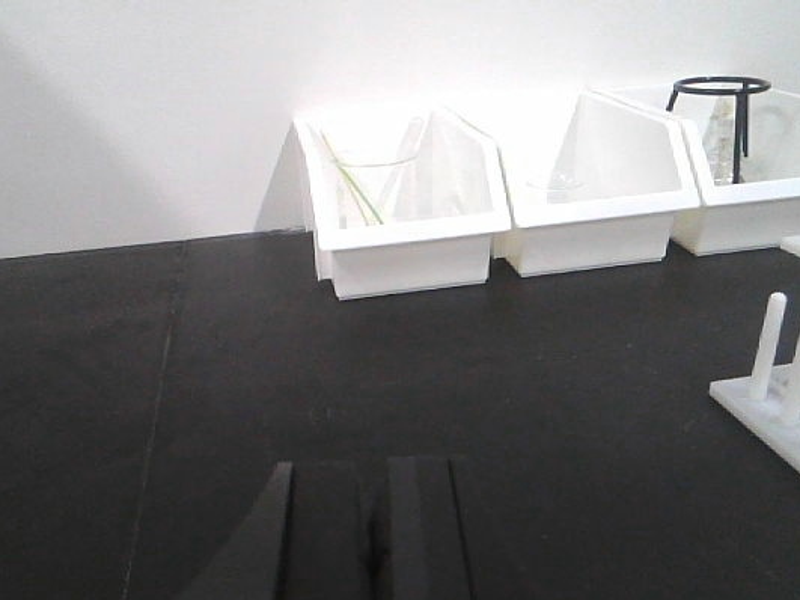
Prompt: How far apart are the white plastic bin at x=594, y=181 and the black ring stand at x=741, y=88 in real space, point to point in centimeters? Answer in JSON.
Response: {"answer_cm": 15.4}

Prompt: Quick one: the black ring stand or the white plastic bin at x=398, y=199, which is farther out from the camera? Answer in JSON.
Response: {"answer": "white plastic bin"}

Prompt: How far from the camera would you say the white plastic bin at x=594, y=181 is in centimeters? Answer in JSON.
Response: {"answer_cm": 74.9}

